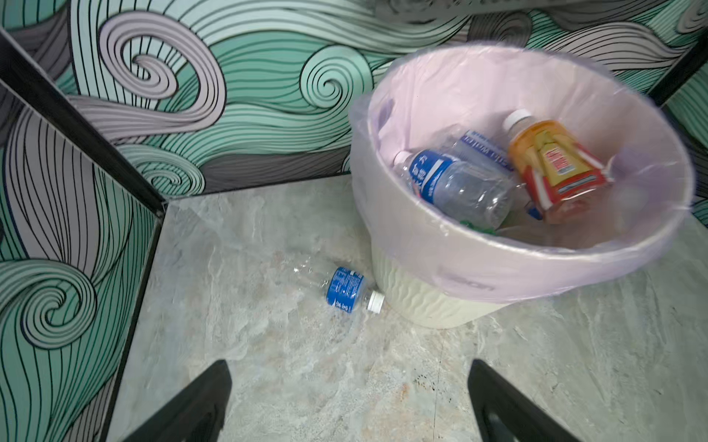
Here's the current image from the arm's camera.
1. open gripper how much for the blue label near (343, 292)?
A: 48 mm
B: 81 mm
A: 48 mm
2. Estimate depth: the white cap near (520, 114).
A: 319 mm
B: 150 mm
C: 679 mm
A: 319 mm
